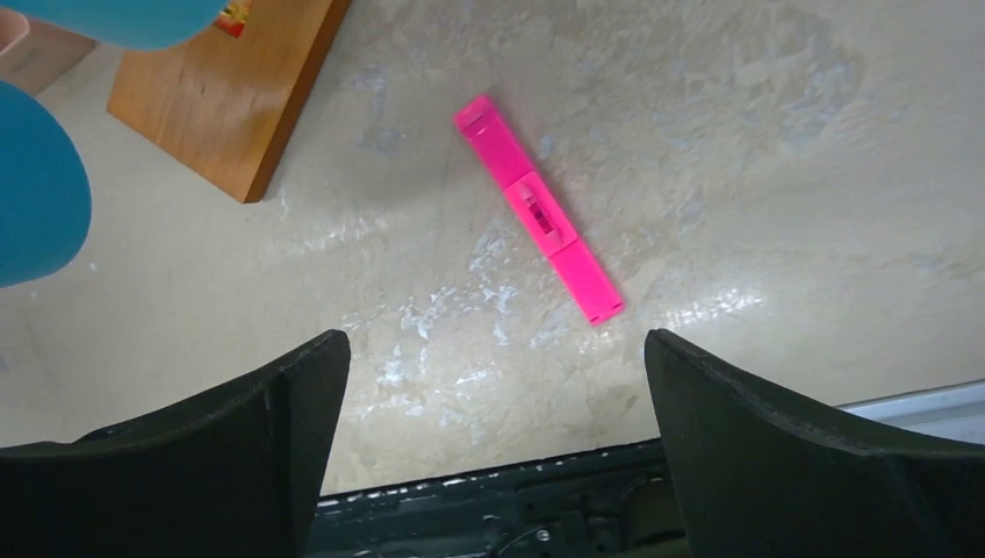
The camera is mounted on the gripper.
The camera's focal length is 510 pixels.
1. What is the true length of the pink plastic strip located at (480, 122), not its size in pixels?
about 15.8 cm
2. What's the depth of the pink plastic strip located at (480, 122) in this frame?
about 30.8 cm
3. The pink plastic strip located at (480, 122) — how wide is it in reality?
about 2.5 cm
